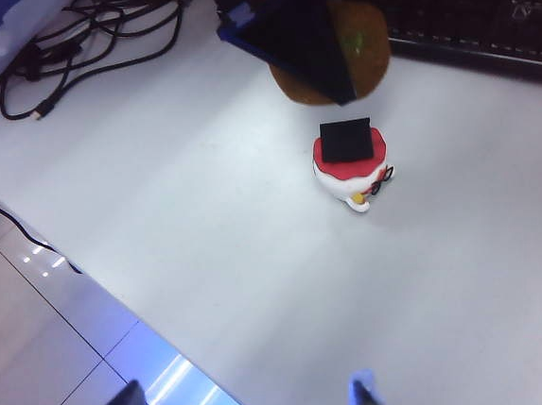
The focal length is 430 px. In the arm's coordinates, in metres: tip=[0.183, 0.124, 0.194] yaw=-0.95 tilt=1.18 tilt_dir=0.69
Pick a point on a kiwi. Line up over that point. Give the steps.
Kiwi: pixel (368, 47)
Spot straight below the gripper: below the image
Gap right in the image: about 0.043 m
Gap up in the image: about 0.189 m
Image right, in the arm's axes = (cos(yaw), sin(yaw)) = (cos(-0.95), sin(-0.95)) = (0.582, -0.813)
Image up, in the arm's axes = (-sin(yaw), cos(yaw)) = (0.813, 0.582)
Move = gap right * image right + gap up * image up = 0.043 * (0.582, -0.813) + 0.189 * (0.813, 0.582) = (0.179, 0.075) m
Goal = tip + move = (0.183, 0.124) + (0.179, 0.075) = (0.362, 0.199) m
Length of the move = sqrt(0.179^2 + 0.075^2) = 0.194 m
Lined up already (within 0.02 m)? 0.194 >= 0.02, so no
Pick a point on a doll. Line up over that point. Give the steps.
Doll: pixel (349, 166)
Spot straight below the gripper: below the image
Gap right in the image: about 0.028 m
Gap up in the image: about 0.175 m
Image right, in the arm's axes = (cos(yaw), sin(yaw)) = (cos(-0.95), sin(-0.95)) = (0.582, -0.813)
Image up, in the arm's axes = (-sin(yaw), cos(yaw)) = (0.813, 0.582)
Move = gap right * image right + gap up * image up = 0.028 * (0.582, -0.813) + 0.175 * (0.813, 0.582) = (0.159, 0.079) m
Goal = tip + move = (0.183, 0.124) + (0.159, 0.079) = (0.342, 0.203) m
Length of the move = sqrt(0.159^2 + 0.079^2) = 0.178 m
Lined up already (within 0.02 m)? 0.178 >= 0.02, so no
